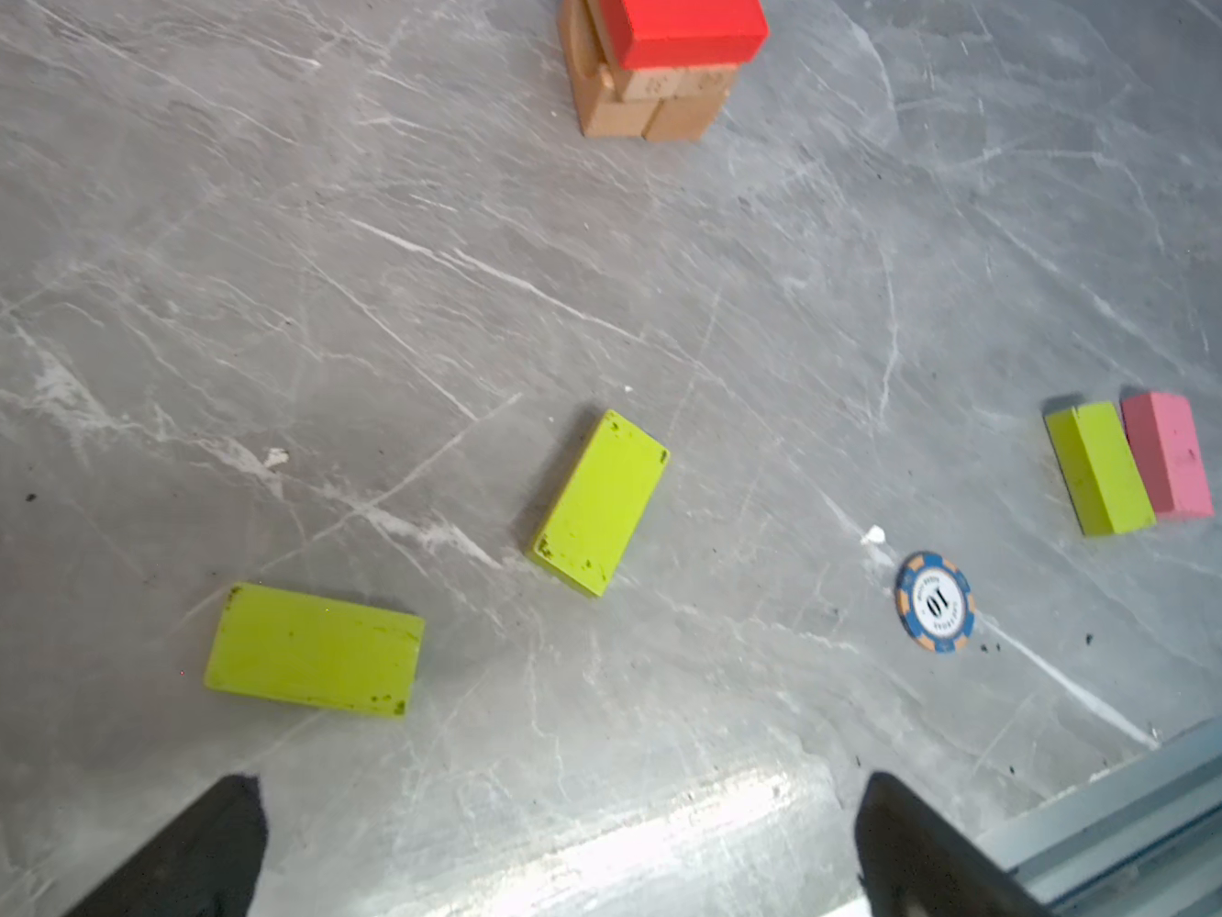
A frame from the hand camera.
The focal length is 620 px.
Is the breadth of the lime-green wooden brick seen at (1105, 485) smaller than 0.02 m?
Answer:
no
How far off is the lime-green wooden brick seen at (1105, 485) from whoever took this picture? [m]
Answer:
0.301 m
How far apart are the lime-green wooden brick seen at (1105, 485) and the red block seen at (677, 15) in real space, point to point? [m]
Answer:
0.287 m
The length of the lime green block seen at (304, 649) is what? [m]
Answer:
0.060 m
